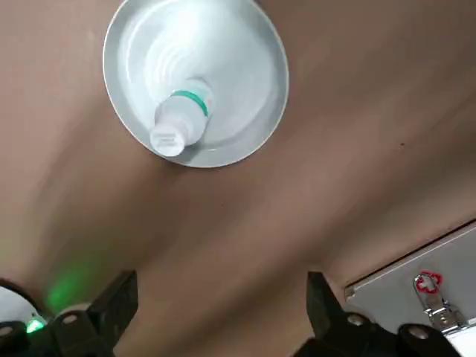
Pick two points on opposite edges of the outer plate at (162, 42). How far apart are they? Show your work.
Actual size ≈ 18.4 cm
Opposite edges: (105, 83), (288, 83)
Size in the image = 288 - 105 = 183 px
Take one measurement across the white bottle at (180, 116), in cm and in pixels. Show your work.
Actual size ≈ 4.3 cm
Opposite edges: (165, 100), (199, 137)
Size in the image = sqrt((199 - 165)^2 + (137 - 100)^2) = 50 px
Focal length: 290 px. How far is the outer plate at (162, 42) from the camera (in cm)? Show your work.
Distance = focal length * actual size / size in the image = 290 * 18.4 / 183 = 29.2 cm
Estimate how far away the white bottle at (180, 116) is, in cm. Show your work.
Distance = focal length * actual size / size in the image = 290 * 4.3 / 50 = 24.9 cm
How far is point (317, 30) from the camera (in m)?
0.267
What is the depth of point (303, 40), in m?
0.272
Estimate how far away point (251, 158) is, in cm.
34.7
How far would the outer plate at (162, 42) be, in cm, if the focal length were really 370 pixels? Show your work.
Distance = focal length * actual size / size in the image = 370 * 18.4 / 183 = 37.2 cm
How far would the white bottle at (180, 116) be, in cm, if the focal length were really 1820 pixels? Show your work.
Distance = focal length * actual size / size in the image = 1820 * 4.3 / 50 = 156.5 cm
